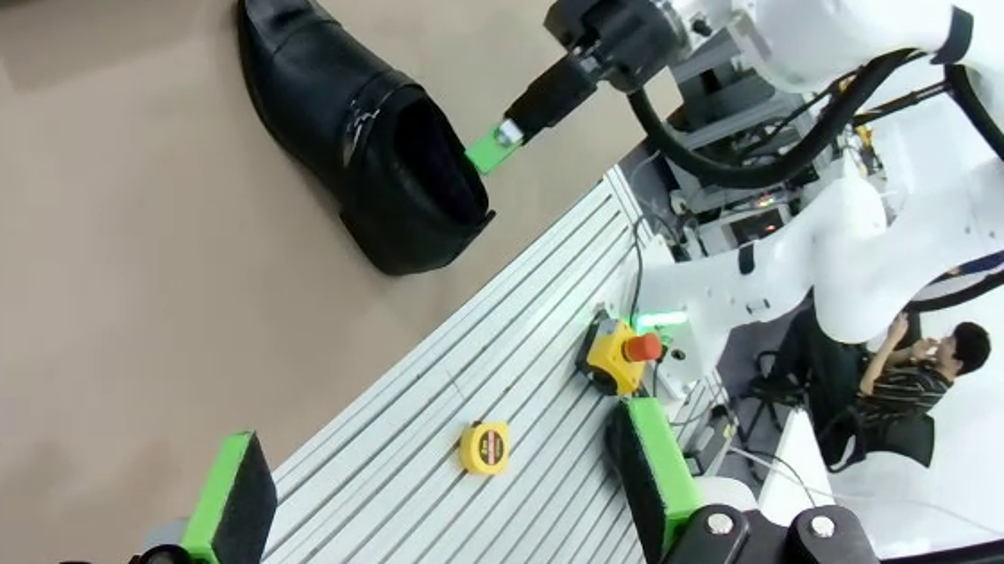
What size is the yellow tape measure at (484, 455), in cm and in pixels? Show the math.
Physical size ≈ 6.0 cm
Endpoints: (484, 421), (484, 475)
Size in the image = 475 - 421 = 54 px
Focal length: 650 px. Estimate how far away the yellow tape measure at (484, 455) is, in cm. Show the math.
Depth = focal length * physical size / size in the image = 650 * 6.0 / 54 = 72.2 cm
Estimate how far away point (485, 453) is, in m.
0.701
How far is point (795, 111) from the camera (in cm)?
211.7
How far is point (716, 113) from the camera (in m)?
2.642
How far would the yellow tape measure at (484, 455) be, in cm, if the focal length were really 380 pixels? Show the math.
Depth = focal length * physical size / size in the image = 380 * 6.0 / 54 = 42.2 cm
